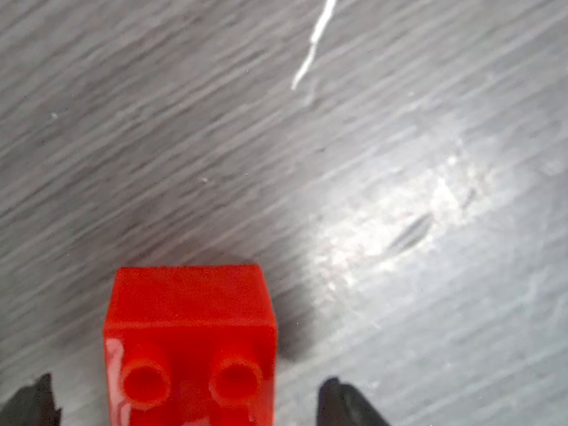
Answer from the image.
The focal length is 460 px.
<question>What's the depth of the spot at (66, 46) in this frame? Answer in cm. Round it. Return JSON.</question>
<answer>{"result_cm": 8}</answer>
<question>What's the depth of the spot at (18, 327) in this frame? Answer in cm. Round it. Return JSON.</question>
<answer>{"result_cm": 9}</answer>
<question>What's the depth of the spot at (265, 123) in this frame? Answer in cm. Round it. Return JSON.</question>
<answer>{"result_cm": 9}</answer>
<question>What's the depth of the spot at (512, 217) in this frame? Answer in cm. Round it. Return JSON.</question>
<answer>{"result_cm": 11}</answer>
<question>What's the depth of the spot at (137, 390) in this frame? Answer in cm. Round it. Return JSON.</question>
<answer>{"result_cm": 8}</answer>
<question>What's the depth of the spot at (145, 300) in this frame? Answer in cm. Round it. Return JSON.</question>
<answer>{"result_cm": 9}</answer>
